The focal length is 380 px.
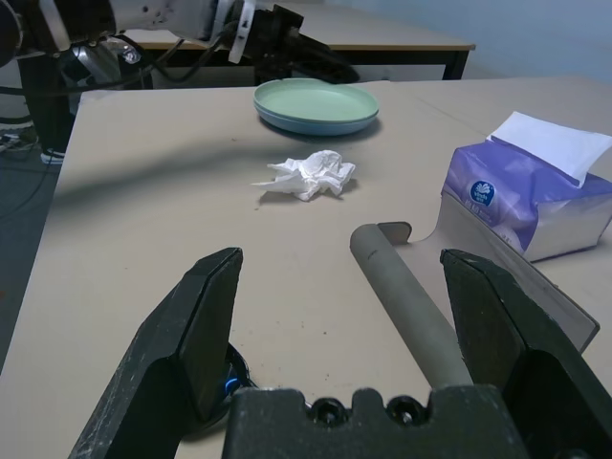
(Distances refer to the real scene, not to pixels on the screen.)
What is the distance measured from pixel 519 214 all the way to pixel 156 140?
404mm

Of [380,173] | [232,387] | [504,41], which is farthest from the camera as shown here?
[504,41]

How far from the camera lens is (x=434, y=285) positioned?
290mm

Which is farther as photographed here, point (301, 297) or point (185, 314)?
point (301, 297)

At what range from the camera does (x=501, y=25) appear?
1.704 metres

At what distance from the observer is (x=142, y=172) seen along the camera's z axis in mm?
396

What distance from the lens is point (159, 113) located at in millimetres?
539

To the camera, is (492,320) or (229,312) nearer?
(492,320)

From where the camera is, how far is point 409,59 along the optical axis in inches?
50.31

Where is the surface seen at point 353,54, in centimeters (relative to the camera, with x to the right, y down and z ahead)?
(16.1, -54.9, 120.1)

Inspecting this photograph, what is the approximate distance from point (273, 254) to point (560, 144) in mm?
275

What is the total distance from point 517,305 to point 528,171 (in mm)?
301

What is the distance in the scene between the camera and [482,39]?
1.805 metres

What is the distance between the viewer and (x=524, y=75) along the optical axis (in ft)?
5.348

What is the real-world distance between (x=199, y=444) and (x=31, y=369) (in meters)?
0.106

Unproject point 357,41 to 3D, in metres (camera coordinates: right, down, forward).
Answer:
(0.174, -0.594, 1.206)

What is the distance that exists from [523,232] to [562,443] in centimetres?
28.4

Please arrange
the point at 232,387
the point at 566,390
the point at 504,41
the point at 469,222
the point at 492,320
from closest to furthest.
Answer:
the point at 566,390 < the point at 492,320 < the point at 232,387 < the point at 469,222 < the point at 504,41

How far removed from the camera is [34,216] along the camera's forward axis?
1612mm

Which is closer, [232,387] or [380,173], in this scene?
[232,387]

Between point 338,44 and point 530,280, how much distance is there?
1.077 m

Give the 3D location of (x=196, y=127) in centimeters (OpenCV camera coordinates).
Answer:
(-14.3, -13.4, 50.8)

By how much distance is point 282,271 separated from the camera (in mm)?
292
